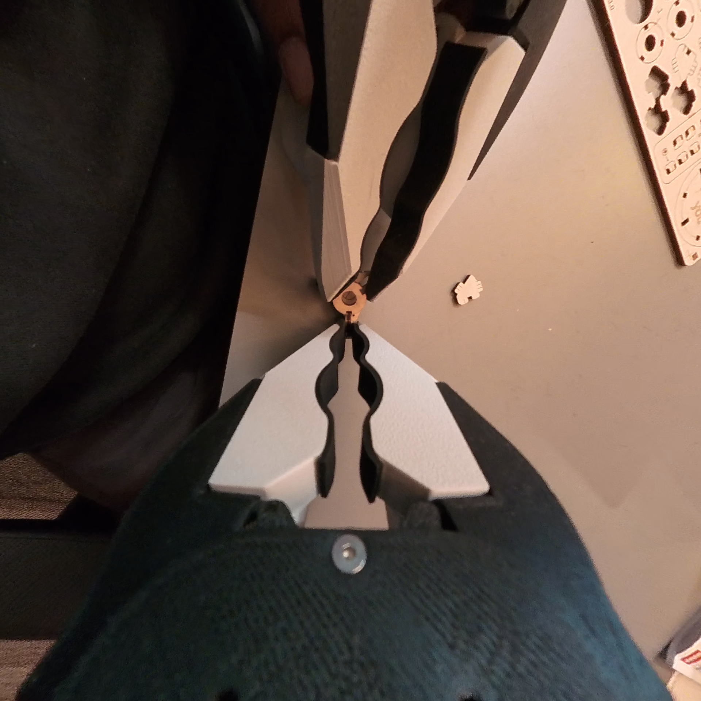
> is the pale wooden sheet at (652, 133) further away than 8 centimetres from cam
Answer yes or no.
yes
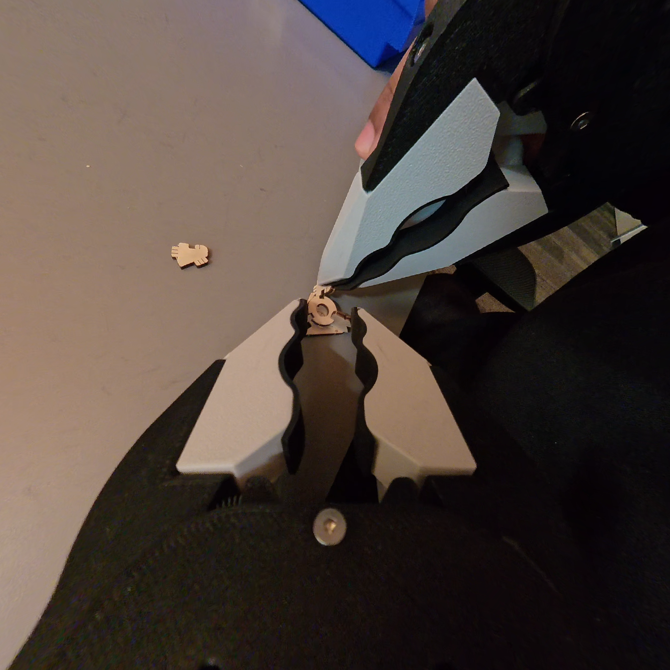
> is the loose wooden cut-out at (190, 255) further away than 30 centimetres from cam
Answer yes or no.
no
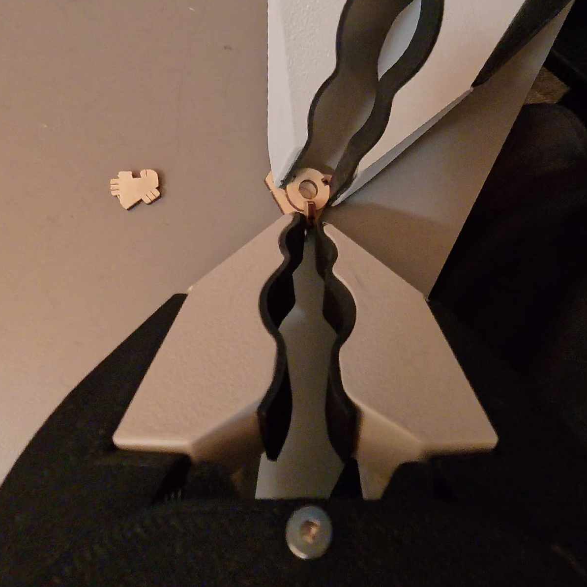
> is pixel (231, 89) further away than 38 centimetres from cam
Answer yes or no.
no
